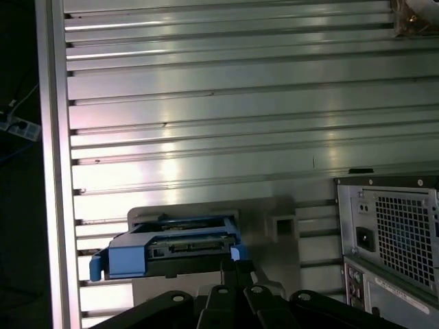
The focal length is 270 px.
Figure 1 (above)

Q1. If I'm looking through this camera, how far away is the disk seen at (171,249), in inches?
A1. 8 inches, roughly.

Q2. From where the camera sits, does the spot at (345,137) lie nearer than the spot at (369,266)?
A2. No.

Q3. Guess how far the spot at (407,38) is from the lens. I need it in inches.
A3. The spot at (407,38) sits about 15 inches away.

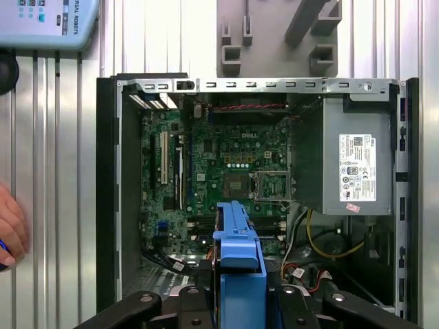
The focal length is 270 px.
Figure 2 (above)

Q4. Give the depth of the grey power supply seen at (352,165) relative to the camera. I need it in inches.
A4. Estimated at 12 inches.

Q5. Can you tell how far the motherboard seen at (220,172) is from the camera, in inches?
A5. Depth: 18 inches.

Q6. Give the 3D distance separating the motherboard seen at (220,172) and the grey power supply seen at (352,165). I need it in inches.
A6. I get 8 inches.

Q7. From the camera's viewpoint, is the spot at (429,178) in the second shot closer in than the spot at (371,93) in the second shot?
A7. No.

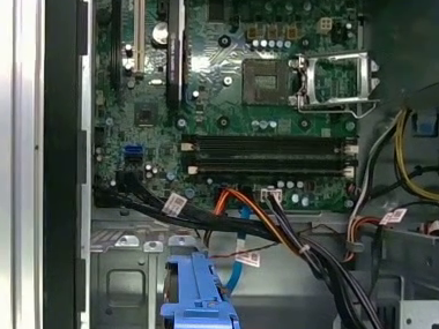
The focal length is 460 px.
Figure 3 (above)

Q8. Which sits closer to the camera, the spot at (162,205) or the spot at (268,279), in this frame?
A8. It's the spot at (162,205).

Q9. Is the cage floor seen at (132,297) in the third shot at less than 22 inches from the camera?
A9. Yes.

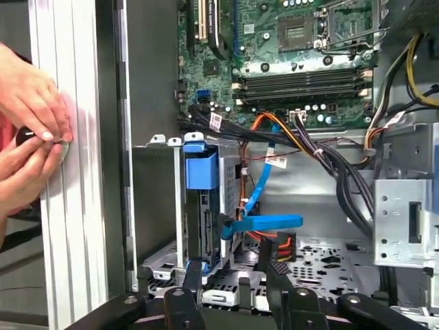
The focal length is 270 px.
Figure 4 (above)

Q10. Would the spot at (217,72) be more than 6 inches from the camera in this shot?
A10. Yes.

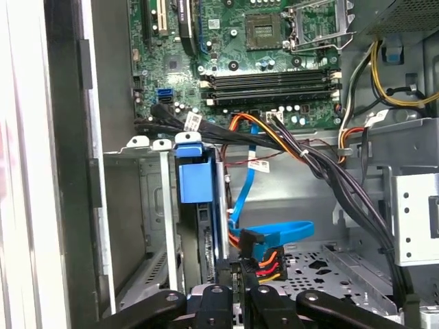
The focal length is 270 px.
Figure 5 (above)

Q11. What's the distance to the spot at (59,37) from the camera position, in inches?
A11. Maybe 7 inches.

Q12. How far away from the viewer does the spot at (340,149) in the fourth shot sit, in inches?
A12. Close to 13 inches.

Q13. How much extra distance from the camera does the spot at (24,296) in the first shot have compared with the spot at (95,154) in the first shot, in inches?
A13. Around 31 inches deeper.

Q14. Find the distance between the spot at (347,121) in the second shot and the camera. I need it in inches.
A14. It's 12 inches away.

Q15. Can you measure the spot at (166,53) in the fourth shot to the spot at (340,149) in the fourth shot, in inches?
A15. About 10 inches, straight-line.

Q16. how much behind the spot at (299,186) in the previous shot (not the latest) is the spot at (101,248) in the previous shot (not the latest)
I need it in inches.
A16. About 4 inches.

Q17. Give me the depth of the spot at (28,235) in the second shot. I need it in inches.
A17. The spot at (28,235) in the second shot sits about 19 inches away.

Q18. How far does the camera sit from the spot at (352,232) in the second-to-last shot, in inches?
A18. Looks like 13 inches.

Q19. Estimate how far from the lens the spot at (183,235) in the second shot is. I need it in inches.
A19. 18 inches.

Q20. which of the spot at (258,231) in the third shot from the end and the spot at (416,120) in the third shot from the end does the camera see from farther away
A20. The spot at (416,120) in the third shot from the end is the more distant one.

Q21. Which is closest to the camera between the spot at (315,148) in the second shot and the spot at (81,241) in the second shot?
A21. Going with the spot at (315,148) in the second shot.

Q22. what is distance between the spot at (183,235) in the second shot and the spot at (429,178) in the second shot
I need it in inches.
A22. It comes to 17 inches.

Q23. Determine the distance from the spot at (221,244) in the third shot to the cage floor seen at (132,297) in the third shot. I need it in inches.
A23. It's about 4 inches.

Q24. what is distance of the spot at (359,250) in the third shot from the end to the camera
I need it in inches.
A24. Its depth is about 16 inches.

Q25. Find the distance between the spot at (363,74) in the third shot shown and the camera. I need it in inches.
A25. Somewhere near 17 inches.

